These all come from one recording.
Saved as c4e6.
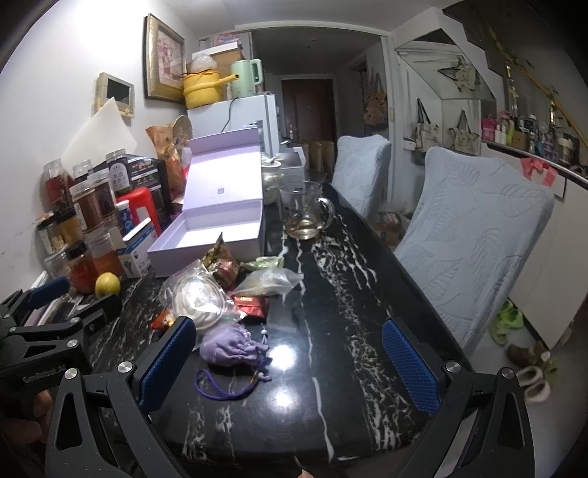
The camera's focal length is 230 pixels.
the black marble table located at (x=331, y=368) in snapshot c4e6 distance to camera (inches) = 9
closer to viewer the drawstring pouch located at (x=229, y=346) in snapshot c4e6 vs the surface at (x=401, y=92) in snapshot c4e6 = drawstring pouch located at (x=229, y=346) in snapshot c4e6
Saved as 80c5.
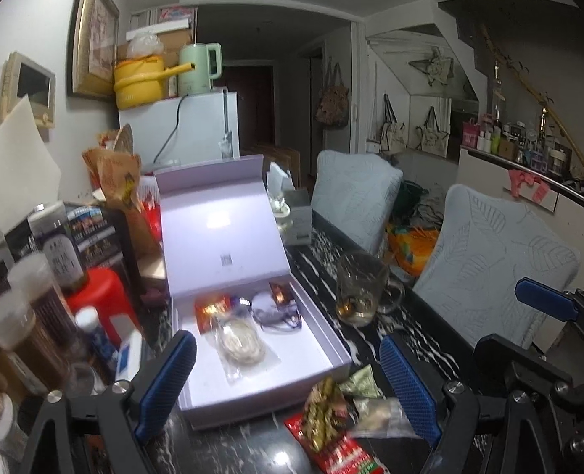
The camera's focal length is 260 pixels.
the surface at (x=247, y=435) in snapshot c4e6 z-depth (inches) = 6
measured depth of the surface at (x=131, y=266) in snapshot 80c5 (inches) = 16
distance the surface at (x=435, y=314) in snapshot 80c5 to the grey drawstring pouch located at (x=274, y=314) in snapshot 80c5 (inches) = 12
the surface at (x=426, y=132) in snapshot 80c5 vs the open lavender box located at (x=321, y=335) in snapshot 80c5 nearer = open lavender box located at (x=321, y=335) in snapshot 80c5
